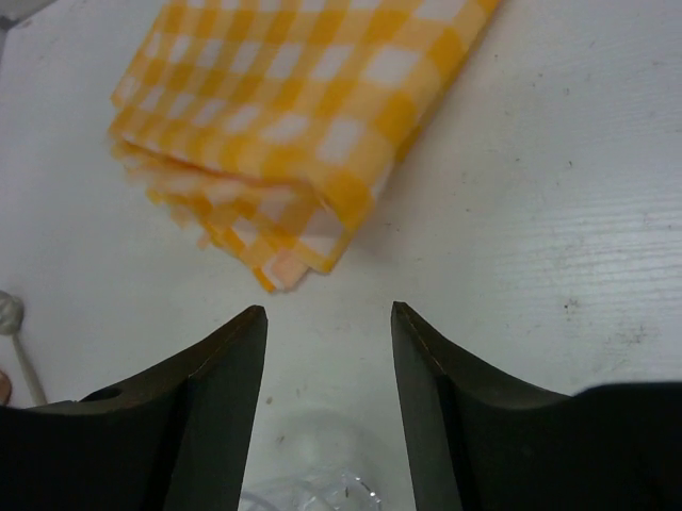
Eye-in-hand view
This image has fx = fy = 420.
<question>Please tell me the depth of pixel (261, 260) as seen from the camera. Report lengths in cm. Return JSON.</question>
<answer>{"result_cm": 29.9}</answer>
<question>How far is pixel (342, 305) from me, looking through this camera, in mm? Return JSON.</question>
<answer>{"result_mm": 278}</answer>
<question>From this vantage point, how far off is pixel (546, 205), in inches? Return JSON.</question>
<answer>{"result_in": 9.1}</answer>
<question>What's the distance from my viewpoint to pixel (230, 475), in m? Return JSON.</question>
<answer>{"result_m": 0.103}</answer>
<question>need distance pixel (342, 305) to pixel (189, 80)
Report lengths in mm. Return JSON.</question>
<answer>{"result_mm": 258}</answer>
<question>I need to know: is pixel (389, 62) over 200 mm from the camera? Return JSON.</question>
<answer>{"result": true}</answer>
